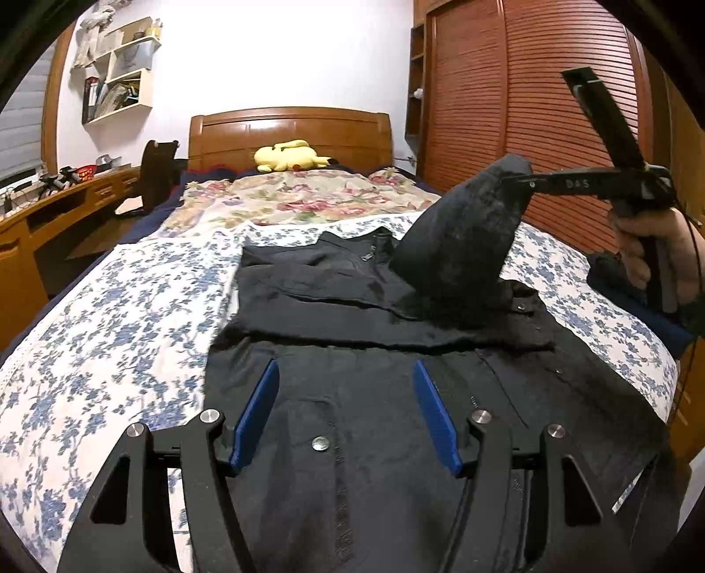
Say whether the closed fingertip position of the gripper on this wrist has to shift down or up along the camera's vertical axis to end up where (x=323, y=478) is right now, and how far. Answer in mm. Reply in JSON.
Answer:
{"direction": "down", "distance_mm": 102}

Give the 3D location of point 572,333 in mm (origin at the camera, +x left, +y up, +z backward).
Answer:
(-355, -58, -315)

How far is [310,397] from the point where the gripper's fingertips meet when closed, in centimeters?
13.9

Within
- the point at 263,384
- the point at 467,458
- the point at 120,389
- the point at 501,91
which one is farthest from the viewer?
the point at 501,91

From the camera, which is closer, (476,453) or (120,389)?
(476,453)

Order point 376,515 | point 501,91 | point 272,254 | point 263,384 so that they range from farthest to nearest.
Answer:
point 501,91, point 272,254, point 376,515, point 263,384

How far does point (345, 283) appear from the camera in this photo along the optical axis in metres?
0.427

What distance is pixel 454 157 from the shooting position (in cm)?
132.6

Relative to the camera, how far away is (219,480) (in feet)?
0.168

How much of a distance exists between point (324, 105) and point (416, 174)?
2.858ft

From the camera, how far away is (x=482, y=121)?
3.397 feet

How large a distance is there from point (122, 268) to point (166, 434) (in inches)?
26.38

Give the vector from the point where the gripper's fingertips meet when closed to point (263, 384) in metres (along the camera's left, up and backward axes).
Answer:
(0.031, 0.002, 0.034)

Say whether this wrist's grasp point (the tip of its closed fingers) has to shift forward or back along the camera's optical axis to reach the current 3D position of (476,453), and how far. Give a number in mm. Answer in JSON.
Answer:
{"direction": "back", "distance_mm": 69}

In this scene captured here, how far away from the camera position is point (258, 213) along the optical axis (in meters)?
0.871

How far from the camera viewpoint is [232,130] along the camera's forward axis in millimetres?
1489

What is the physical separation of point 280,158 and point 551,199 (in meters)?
1.472

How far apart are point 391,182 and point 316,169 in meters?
0.470

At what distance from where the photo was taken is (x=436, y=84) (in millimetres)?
1295

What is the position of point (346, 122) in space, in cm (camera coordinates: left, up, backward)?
(-0.1, 127.0, -169.9)

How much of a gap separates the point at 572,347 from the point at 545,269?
0.348 meters

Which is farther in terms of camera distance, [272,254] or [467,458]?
[272,254]

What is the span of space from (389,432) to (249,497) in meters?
0.130

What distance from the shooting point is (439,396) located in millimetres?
87

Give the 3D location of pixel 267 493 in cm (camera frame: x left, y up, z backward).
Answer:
(5.6, -14.0, -15.1)

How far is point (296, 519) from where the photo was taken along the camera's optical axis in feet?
0.444

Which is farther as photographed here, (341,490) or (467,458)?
(341,490)
